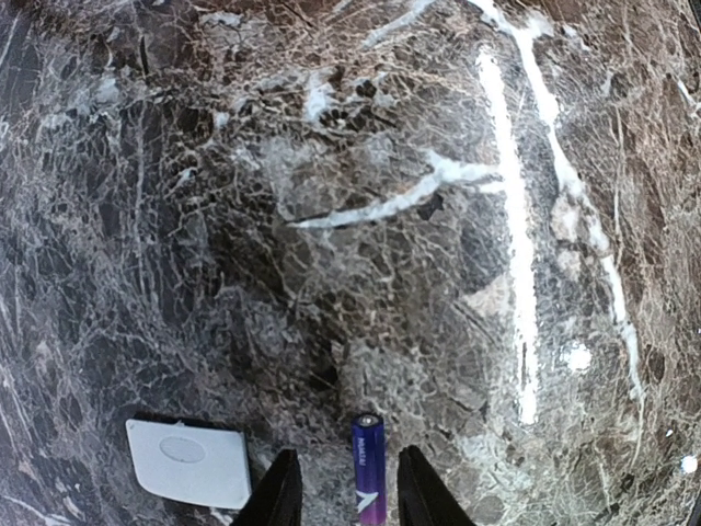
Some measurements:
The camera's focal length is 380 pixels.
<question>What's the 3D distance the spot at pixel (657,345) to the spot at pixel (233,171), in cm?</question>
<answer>approx. 16 cm</answer>
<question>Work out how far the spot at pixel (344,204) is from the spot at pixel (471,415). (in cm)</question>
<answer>approx. 8 cm</answer>
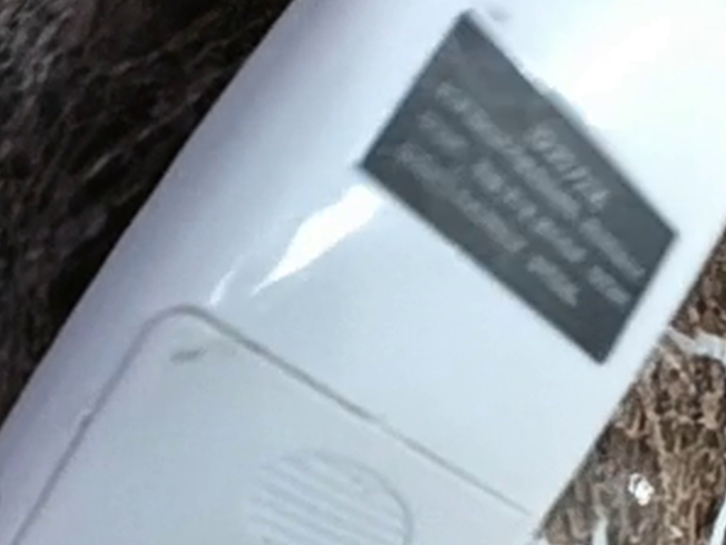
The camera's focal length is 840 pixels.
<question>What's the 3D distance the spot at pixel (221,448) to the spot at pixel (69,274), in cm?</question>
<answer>approx. 3 cm</answer>
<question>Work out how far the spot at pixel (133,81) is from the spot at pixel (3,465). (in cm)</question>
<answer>approx. 5 cm</answer>
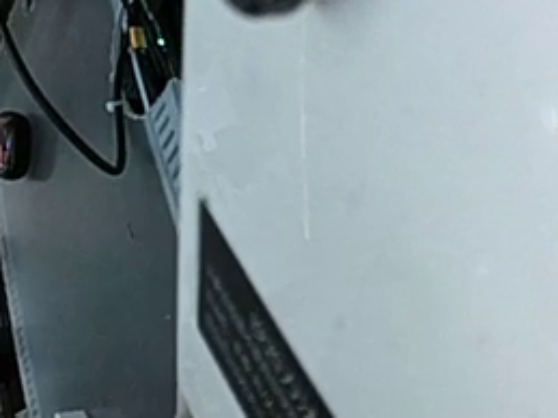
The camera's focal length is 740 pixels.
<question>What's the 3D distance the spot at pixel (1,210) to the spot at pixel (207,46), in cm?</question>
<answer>approx. 76 cm</answer>
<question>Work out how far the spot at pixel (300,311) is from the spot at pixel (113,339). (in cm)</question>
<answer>approx. 48 cm</answer>
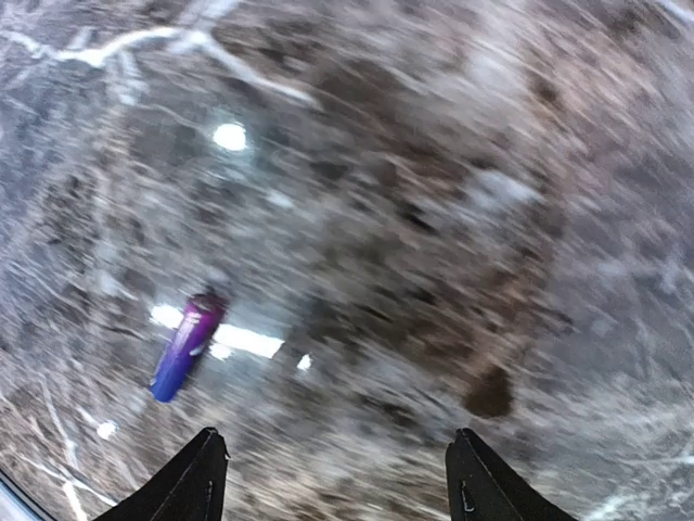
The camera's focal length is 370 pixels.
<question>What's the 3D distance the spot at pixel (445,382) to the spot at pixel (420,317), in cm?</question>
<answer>approx. 2 cm</answer>
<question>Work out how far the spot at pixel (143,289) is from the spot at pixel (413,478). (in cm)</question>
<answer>approx. 11 cm</answer>
